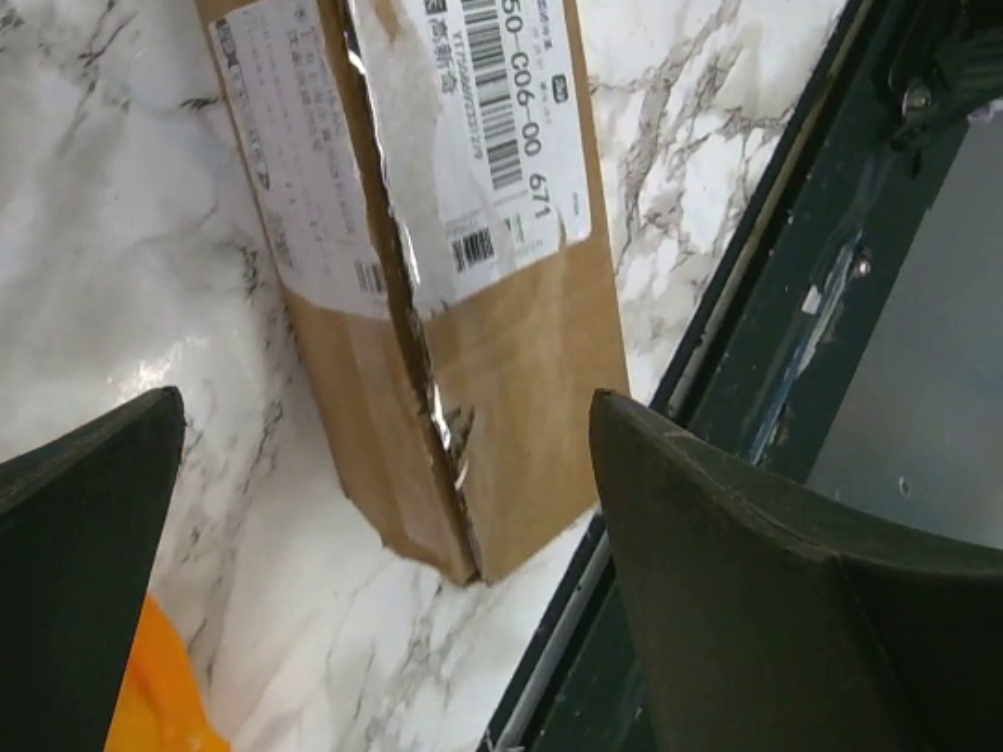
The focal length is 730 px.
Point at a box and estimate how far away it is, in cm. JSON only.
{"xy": [385, 0], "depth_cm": 15.2}
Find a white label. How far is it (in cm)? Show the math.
Pixel: (286, 106)
Opposite edges: (259, 1), (336, 309)
Apparent size = sqrt((336 - 259)^2 + (309 - 1)^2) = 317 px
Real size ≈ 7.7 cm
Depth = focal length * real size / apparent size = 730 * 7.7 / 317 = 17.7 cm
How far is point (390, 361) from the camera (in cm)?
18.0
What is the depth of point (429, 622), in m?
0.292
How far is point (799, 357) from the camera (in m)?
0.406
